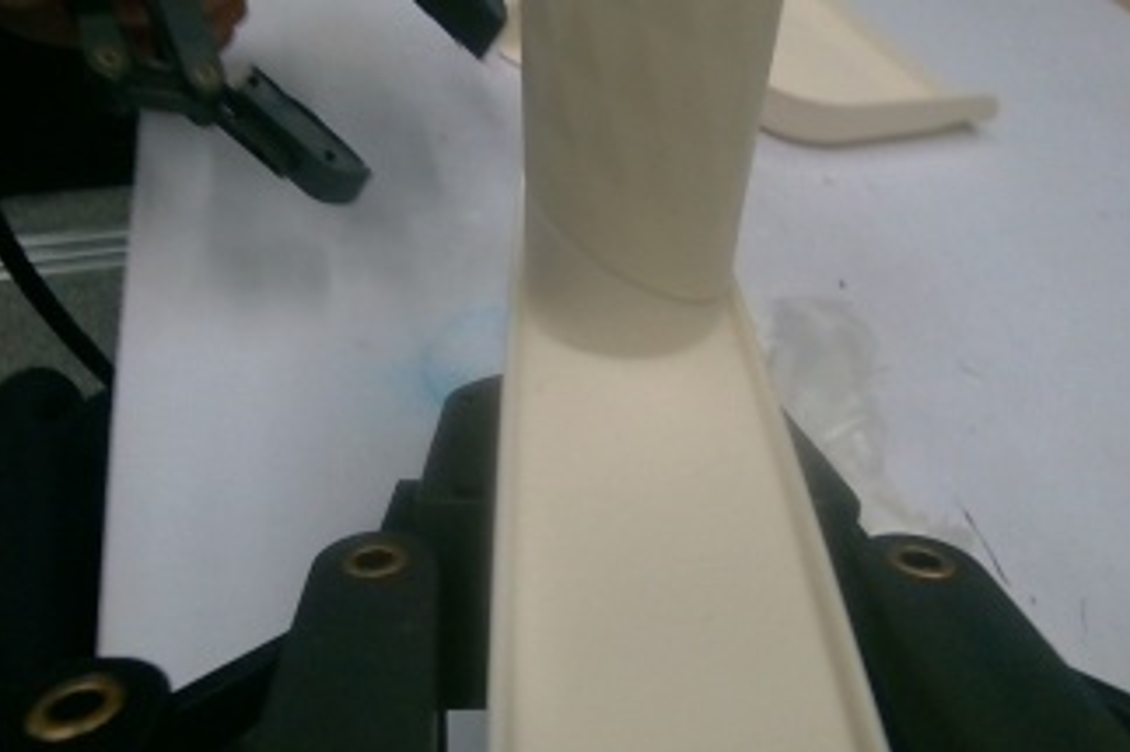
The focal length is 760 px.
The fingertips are 0.069 m off the table.
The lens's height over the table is 0.160 m.
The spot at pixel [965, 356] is 0.000 m above the table.
